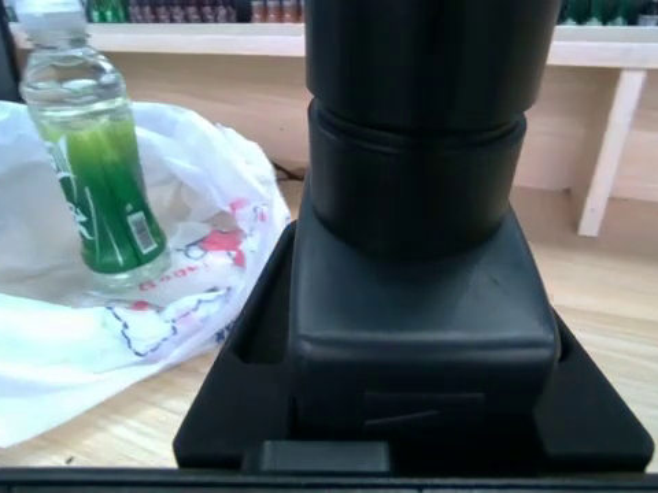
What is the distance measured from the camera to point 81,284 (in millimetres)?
387

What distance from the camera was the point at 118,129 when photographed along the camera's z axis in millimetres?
338

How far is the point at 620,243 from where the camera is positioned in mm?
405

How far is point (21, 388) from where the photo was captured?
27.0 cm

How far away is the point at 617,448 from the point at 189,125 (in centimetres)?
43.3

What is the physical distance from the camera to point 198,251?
0.431 metres

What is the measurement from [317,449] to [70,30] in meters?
0.341

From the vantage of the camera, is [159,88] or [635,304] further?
[159,88]

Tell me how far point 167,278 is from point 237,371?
13.44 inches

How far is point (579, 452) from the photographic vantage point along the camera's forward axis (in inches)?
2.41

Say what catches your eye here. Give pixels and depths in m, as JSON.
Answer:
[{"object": "bag", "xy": [2, 341], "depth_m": 0.289}, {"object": "bottle", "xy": [89, 163], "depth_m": 0.335}]

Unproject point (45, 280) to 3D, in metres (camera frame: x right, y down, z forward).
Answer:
(-0.240, 0.029, 0.396)

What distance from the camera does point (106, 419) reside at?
276 mm

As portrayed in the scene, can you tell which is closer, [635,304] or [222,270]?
[635,304]

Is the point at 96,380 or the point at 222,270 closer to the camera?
the point at 96,380

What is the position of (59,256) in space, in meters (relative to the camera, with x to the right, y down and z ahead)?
(-0.240, 0.009, 0.415)

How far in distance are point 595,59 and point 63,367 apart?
17.33 inches

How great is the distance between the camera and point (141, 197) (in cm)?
37.4
